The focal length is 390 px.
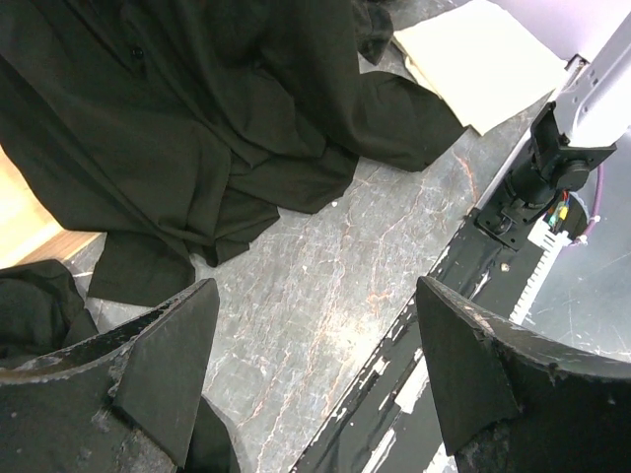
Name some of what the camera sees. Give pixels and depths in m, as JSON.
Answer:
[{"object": "cream cloth", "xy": [483, 59], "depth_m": 0.637}]

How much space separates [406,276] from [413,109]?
0.257 m

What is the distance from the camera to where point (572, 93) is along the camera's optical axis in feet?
1.318

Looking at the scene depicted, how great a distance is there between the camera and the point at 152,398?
8.9 centimetres

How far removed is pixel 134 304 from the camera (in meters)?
0.425

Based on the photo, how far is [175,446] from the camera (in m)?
0.102

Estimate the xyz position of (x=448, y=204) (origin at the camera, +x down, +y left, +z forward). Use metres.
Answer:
(-0.044, -0.175, 0.533)

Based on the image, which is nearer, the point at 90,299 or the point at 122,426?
the point at 122,426

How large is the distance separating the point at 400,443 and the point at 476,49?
24.09 inches

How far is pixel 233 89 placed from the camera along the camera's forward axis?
1.360ft

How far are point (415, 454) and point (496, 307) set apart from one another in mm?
200

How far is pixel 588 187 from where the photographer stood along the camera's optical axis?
57.2 centimetres

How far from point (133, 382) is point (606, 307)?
595 mm

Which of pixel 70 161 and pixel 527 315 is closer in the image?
pixel 70 161

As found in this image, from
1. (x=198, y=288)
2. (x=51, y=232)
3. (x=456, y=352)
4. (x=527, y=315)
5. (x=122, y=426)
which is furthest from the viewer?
(x=527, y=315)

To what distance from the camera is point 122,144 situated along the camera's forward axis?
0.390 meters

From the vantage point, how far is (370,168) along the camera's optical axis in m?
0.538

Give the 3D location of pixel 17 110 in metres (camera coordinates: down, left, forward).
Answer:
(-0.132, 0.322, 0.402)
